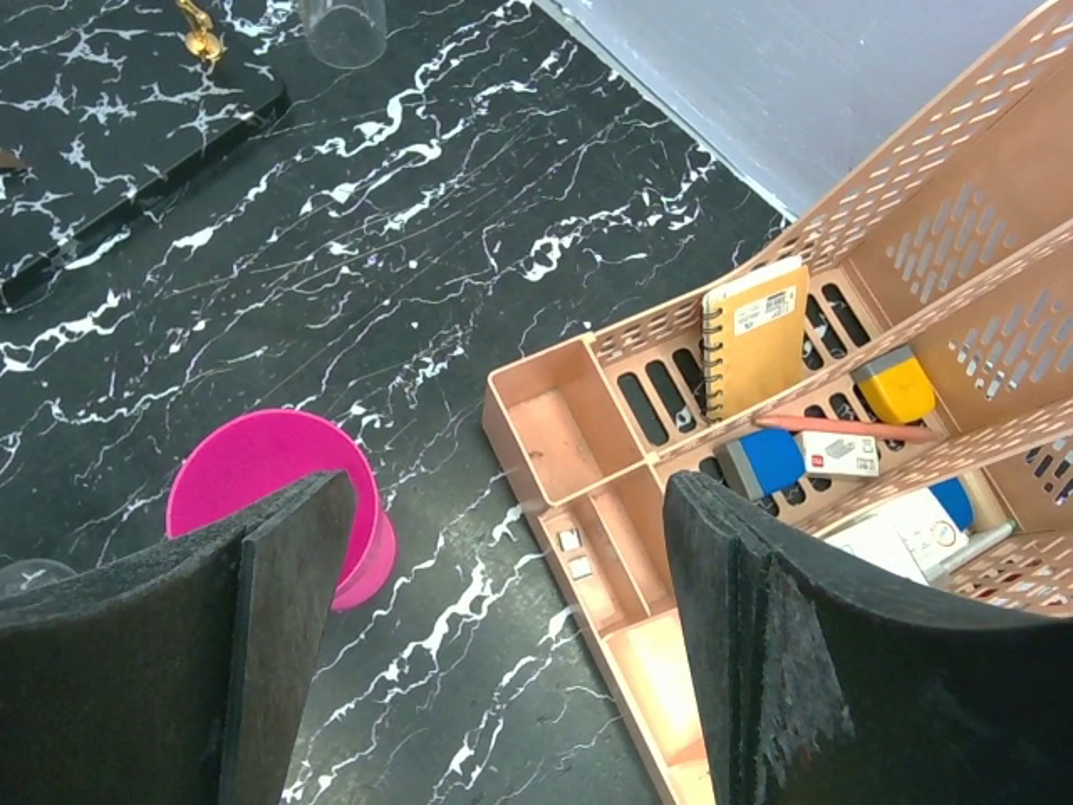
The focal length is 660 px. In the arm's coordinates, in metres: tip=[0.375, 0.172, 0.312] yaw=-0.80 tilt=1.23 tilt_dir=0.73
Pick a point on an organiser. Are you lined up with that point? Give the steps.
Organiser: at (936, 252)
Going straight down, the gripper lands at: (467, 588)
Error right in the picture ≈ 0.307 m
Error up in the picture ≈ 0.212 m
Picture right, in the arm's axes = (cos(yaw), sin(yaw)) = (cos(-0.80), sin(-0.80)) = (0.697, -0.717)
Picture up, in the arm's axes = (-sin(yaw), cos(yaw)) = (0.717, 0.697)
Move = error right × picture right + error up × picture up = 0.307 × (0.697, -0.717) + 0.212 × (0.717, 0.697) = (0.366, -0.072) m
Goal = tip + move = (0.375, 0.172) + (0.366, -0.072) = (0.741, 0.100) m
Length of the move = √(0.366² + (-0.072)²) = 0.373 m
Lined up (within 0.02 m)? 0.373 ≥ 0.02, so no
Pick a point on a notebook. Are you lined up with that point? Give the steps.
Notebook: at (755, 314)
Going straight down, the gripper lands at: (467, 588)
Error right in the picture ≈ 0.179 m
Error up in the picture ≈ 0.166 m
Picture right, in the arm's axes = (cos(yaw), sin(yaw)) = (cos(-0.80), sin(-0.80)) = (0.697, -0.717)
Picture up, in the arm's axes = (-sin(yaw), cos(yaw)) = (0.717, 0.697)
Move = error right × picture right + error up × picture up = 0.179 × (0.697, -0.717) + 0.166 × (0.717, 0.697) = (0.244, -0.013) m
Goal = tip + move = (0.375, 0.172) + (0.244, -0.013) = (0.619, 0.159) m
Length of the move = √(0.244² + (-0.013)²) = 0.244 m
Lined up (within 0.02 m)? 0.244 ≥ 0.02, so no
